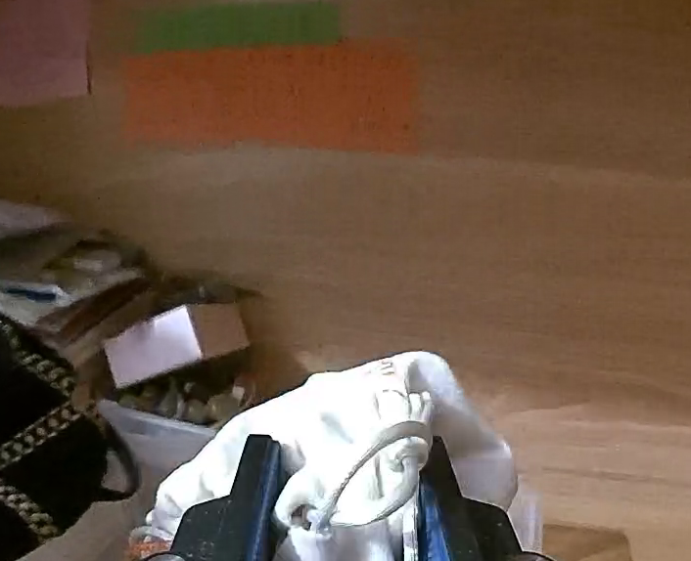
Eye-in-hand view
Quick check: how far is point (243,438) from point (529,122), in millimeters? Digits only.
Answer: 266
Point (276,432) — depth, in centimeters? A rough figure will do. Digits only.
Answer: 12
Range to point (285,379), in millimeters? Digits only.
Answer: 431
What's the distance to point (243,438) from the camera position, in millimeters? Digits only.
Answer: 127
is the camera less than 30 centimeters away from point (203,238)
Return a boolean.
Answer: False
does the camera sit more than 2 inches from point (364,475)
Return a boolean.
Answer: True
